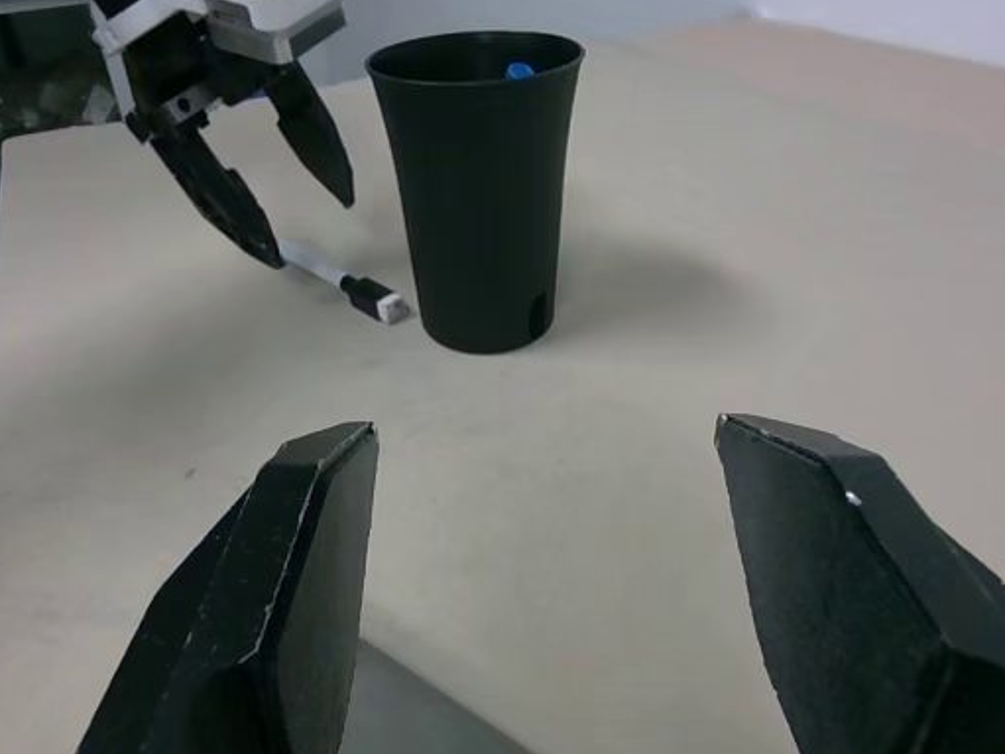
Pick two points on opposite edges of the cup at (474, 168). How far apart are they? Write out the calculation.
Actual size ≈ 12.2 cm
Opposite edges: (474, 32), (474, 353)
Size in the image = 353 - 32 = 321 px
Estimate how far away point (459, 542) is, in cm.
23.3
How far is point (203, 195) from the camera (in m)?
0.321
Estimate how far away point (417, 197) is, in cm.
27.5
